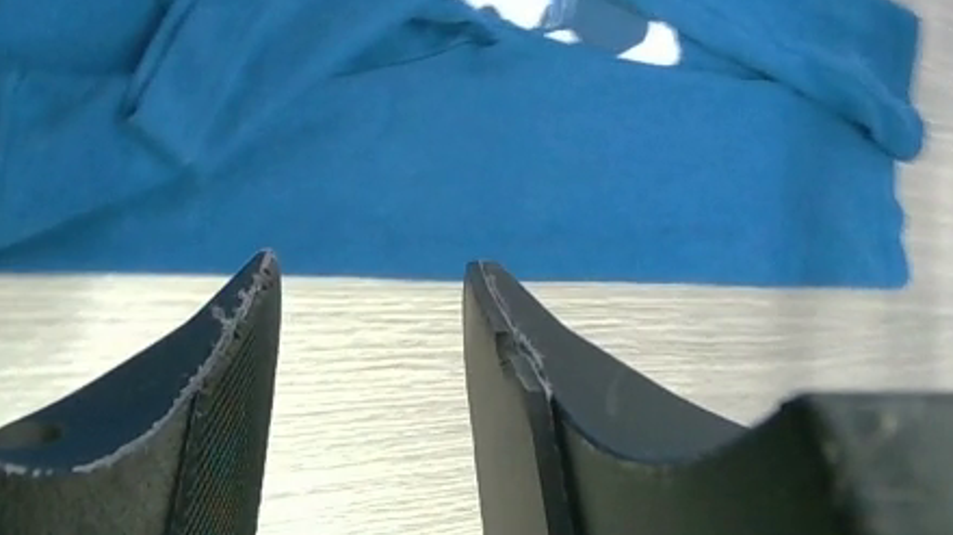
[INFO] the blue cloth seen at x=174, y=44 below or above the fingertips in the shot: above
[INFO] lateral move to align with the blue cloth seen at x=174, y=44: left by 7.2 centimetres
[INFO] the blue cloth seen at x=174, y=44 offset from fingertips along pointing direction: 14.2 centimetres
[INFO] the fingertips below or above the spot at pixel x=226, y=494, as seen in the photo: above
